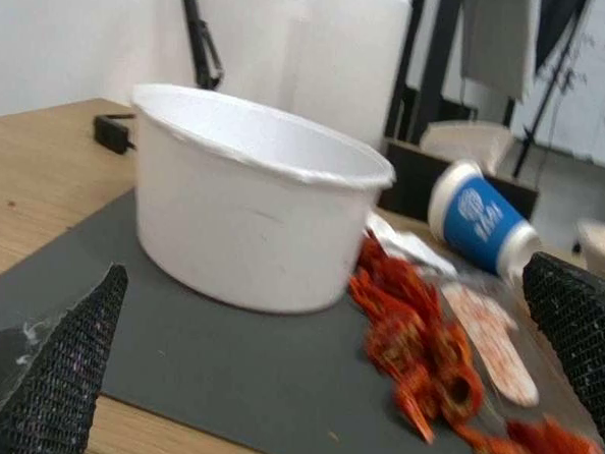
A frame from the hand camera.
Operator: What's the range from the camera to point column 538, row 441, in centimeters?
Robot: 27.6 cm
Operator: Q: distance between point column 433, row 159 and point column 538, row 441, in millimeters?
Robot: 469 mm
